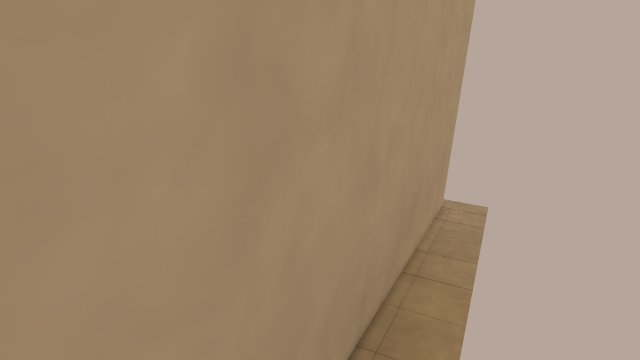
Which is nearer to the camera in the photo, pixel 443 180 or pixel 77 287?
pixel 77 287

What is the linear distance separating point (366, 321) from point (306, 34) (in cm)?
152.0

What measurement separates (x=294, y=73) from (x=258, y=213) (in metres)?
0.324

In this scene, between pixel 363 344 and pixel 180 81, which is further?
pixel 363 344

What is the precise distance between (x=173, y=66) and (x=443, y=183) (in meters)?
3.832

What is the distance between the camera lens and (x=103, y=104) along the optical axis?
0.505 meters

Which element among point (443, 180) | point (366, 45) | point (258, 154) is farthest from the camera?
point (443, 180)

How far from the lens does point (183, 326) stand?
72.3cm

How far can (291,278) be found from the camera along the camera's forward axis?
43.85 inches

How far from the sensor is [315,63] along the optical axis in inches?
40.21

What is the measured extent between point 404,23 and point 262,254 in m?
1.234

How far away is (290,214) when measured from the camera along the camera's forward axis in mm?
1040

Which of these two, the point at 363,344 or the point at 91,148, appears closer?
the point at 91,148

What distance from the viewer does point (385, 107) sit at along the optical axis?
1.679 m

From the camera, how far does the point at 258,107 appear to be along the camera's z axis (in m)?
0.821

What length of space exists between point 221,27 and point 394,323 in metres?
1.835

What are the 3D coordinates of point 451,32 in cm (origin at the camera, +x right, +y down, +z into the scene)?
(93.1, -104.5, 292.4)

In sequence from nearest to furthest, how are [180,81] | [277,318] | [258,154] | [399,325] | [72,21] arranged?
[72,21], [180,81], [258,154], [277,318], [399,325]

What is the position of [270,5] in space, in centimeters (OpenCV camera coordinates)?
(-9.6, -33.7, 79.8)

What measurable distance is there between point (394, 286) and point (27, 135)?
2329mm

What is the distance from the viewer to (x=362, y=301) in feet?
6.201

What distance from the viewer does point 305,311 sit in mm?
1252

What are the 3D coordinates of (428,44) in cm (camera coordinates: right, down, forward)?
(59.3, -74.0, 225.5)
